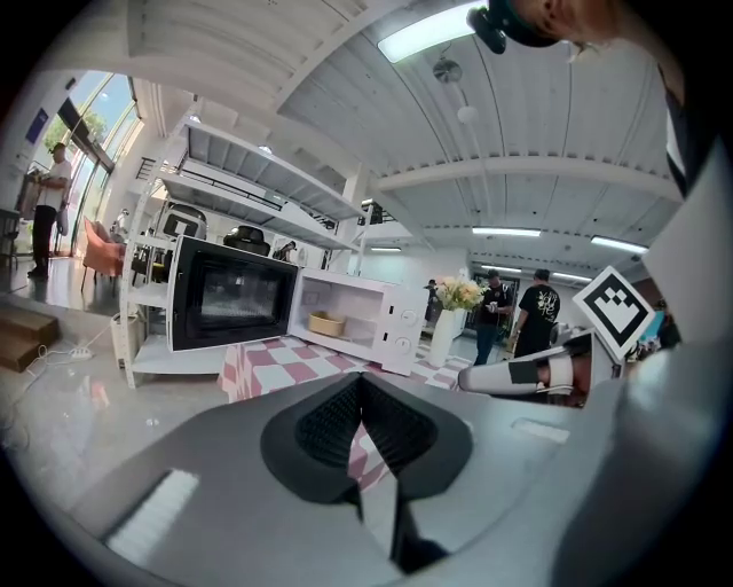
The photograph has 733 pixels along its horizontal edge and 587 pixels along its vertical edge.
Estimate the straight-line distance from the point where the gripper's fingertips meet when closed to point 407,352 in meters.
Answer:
0.358

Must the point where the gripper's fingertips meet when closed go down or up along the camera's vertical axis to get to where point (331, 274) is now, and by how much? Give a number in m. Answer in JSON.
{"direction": "up", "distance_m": 0.105}

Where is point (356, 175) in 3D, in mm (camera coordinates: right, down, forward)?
(-90, -1719, 2303)

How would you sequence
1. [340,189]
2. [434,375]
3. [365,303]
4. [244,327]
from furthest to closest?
[340,189]
[365,303]
[434,375]
[244,327]

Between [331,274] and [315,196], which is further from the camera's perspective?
[315,196]

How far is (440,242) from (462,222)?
1100 mm

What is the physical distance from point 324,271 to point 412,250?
457.4cm

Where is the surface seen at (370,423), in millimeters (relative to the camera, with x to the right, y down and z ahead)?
(5, 79, 88)

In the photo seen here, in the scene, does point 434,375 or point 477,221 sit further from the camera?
point 477,221

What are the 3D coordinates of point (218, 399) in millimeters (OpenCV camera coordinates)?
(-1070, 805, 928)

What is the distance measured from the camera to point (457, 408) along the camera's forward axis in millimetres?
54

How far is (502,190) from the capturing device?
1.988 metres

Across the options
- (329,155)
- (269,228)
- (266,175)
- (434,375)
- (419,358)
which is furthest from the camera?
(329,155)

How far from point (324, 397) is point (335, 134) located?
2755 mm

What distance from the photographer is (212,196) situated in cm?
90.5

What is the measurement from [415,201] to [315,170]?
9.953 feet

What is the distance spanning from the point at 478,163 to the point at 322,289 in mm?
2409

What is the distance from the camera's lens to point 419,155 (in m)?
1.919

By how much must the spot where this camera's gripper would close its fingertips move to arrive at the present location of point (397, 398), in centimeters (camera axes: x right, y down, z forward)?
(0.8, -0.4, -3.9)

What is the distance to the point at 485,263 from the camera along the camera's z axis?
434.2cm

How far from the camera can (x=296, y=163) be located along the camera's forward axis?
12.899 ft

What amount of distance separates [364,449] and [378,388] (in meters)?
0.203

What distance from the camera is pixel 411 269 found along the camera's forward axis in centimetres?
468.3

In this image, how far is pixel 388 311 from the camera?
482 mm

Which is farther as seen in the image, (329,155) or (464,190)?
(464,190)

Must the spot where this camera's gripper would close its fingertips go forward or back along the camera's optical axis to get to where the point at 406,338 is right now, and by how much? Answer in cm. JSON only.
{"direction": "forward", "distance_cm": 32.5}

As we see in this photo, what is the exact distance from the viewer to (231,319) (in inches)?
14.85
